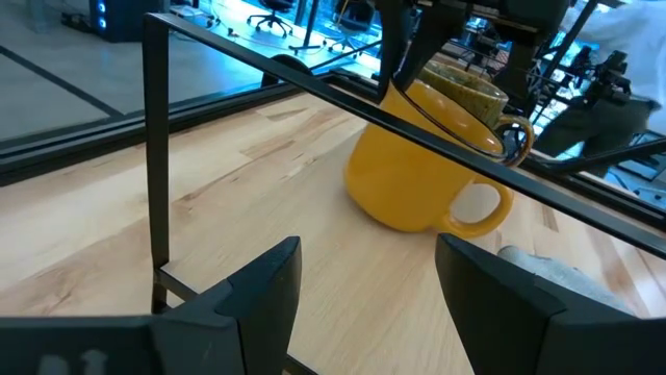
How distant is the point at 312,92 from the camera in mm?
110

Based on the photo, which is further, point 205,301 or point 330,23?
point 330,23

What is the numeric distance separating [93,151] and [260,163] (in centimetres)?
16.4

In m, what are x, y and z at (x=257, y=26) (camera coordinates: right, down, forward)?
(-1.176, -2.458, 5.004)

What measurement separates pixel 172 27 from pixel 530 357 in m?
0.143

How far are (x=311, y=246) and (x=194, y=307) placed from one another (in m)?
0.247

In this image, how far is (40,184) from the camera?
27.2 centimetres

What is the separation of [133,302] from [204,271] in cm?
4.9

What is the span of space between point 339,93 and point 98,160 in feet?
1.001

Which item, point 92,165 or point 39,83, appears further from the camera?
point 39,83

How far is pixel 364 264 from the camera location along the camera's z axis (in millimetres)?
307

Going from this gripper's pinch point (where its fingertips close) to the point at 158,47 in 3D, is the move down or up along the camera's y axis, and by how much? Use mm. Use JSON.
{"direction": "up", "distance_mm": 72}

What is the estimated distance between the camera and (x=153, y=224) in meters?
0.170

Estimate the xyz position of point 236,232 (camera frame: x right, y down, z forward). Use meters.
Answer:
(-0.086, 0.036, 0.292)

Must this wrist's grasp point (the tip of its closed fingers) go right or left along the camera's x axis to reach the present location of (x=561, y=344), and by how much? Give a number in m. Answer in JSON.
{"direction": "right", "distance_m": 0.027}

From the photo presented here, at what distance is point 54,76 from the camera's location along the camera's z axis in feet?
7.502

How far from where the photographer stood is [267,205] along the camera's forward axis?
0.336 metres

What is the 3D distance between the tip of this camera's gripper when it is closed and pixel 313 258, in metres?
0.192

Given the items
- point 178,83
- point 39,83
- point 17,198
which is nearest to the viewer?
point 17,198

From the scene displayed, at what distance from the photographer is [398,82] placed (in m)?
0.266

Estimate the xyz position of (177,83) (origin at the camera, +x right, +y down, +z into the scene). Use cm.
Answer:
(-132.0, -89.2, 278.2)

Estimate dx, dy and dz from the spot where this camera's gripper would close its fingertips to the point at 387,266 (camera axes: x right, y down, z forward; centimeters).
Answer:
(3.8, 5.1, 20.5)

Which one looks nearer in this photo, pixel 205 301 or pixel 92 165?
pixel 205 301

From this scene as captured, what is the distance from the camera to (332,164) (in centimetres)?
44.4

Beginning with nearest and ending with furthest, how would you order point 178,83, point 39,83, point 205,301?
point 205,301, point 39,83, point 178,83

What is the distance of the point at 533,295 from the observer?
6.5cm

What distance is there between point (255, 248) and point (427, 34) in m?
0.215
